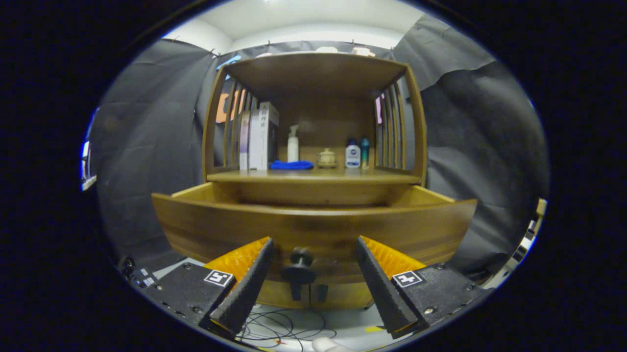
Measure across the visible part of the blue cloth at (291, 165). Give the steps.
True size ≈ 15.0 cm
Opposite edges: (270, 165), (313, 165)
Size in pixels = 313 − 270 = 43 px
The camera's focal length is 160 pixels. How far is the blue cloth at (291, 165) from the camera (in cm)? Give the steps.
Distance = focal length × true size ÷ size in pixels = 160 × 15.0 ÷ 43 = 55.8 cm
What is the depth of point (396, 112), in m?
0.44
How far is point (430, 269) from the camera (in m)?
0.07
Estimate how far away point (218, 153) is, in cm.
99.3
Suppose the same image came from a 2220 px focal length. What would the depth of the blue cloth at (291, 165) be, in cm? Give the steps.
Distance = focal length × true size ÷ size in pixels = 2220 × 15.0 ÷ 43 = 774.4 cm
